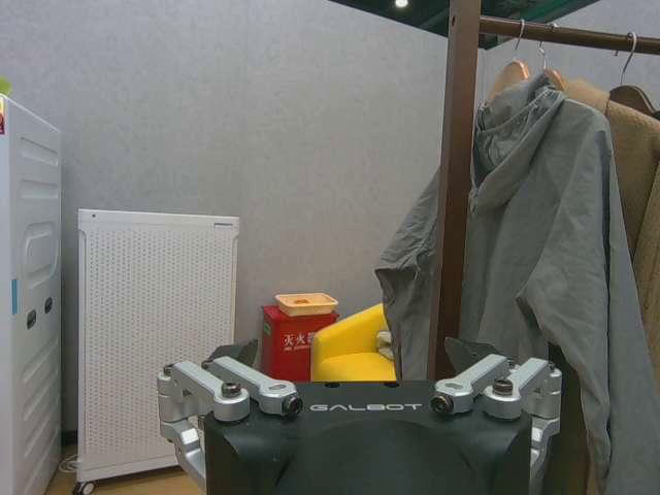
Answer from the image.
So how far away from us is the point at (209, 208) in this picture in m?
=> 1.97 m
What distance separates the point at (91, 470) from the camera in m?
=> 1.52 m
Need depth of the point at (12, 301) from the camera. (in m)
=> 1.14 m
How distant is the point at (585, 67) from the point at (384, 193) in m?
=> 1.10 m
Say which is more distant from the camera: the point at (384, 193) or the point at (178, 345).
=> the point at (384, 193)
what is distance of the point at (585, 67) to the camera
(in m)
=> 1.78 m
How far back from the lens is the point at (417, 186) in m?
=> 2.40 m
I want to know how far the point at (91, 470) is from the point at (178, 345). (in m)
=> 0.56 m
